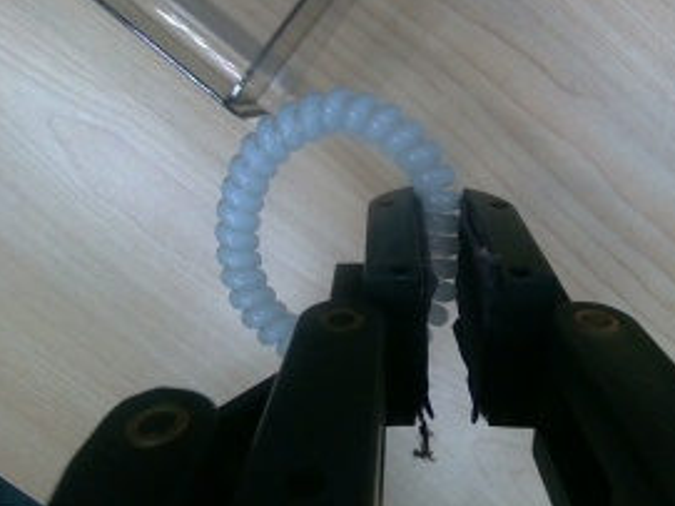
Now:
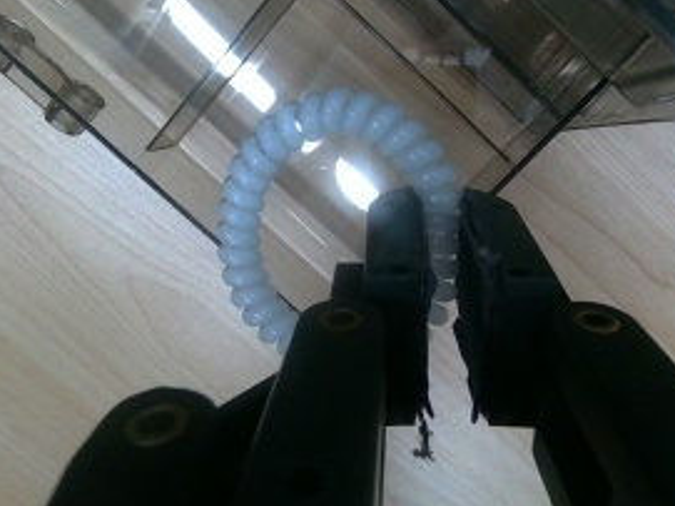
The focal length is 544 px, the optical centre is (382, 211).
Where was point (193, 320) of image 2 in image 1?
[115, 155]
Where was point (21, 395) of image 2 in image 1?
out of view
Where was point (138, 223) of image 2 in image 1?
[54, 60]
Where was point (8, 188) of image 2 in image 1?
out of view
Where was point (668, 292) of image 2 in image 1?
[581, 102]
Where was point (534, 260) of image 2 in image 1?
on the gripper
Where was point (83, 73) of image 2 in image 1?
out of view
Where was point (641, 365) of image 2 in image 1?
on the gripper
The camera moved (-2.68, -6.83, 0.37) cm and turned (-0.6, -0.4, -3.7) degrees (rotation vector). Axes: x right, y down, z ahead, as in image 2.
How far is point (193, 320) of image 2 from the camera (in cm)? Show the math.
In image 1: (115, 155)
Lens distortion: small
Corrected for the turn = (115, 155) rotated by (0.6, 0.4, 3.7) degrees = (124, 132)
Shift in y = 132 - 320 = -188 px
Pixels from centre = 132 - 211 = -79 px
Depth = (focal length × move down - pixels from centre × move ahead) / shift = (544 × (-6.83) - (-79) × 0.37) / (-188) = (-3715.52 - (-29.23)) / (-188) = -3686.29 / (-188) = 19.6 cm
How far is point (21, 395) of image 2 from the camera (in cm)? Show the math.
In image 1: out of view, so can't triangulate
Estimated depth ≈ 19.7 cm
